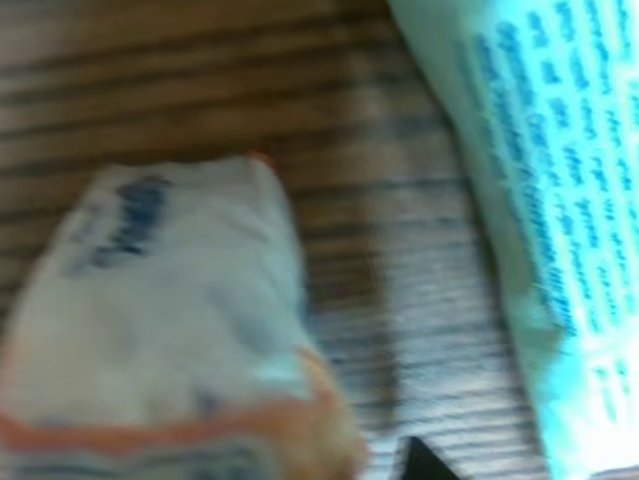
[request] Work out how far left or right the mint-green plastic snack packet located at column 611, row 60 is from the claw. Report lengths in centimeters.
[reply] right by 3.6 cm
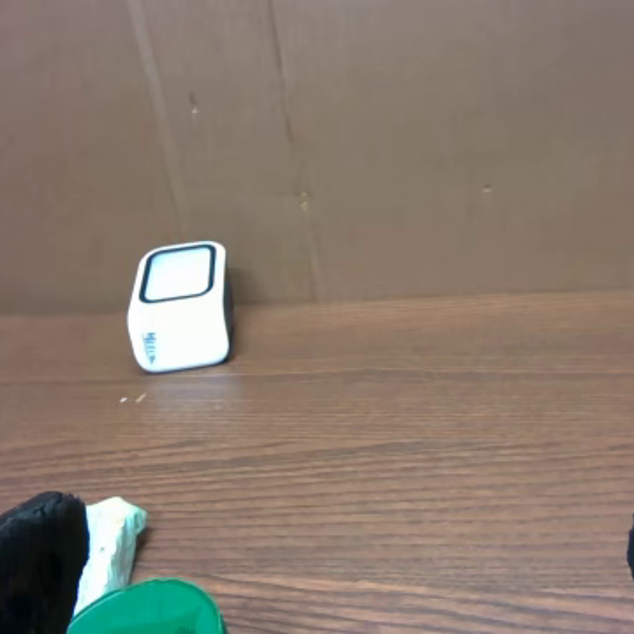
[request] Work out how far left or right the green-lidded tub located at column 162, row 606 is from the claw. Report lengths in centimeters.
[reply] left by 7.1 cm
